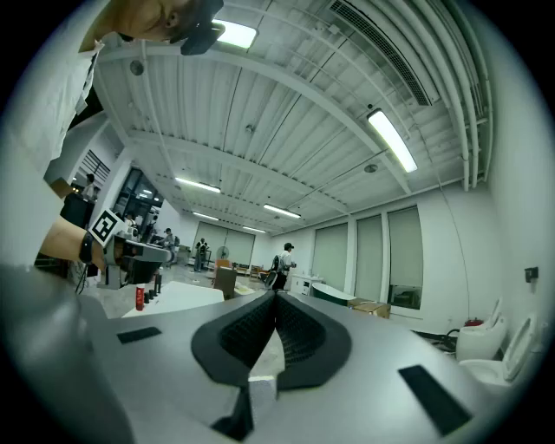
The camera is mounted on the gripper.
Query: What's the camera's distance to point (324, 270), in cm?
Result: 405
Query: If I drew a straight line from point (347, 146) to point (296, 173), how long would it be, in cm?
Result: 113
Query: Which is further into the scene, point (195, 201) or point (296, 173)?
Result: point (195, 201)
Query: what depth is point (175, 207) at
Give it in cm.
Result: 502
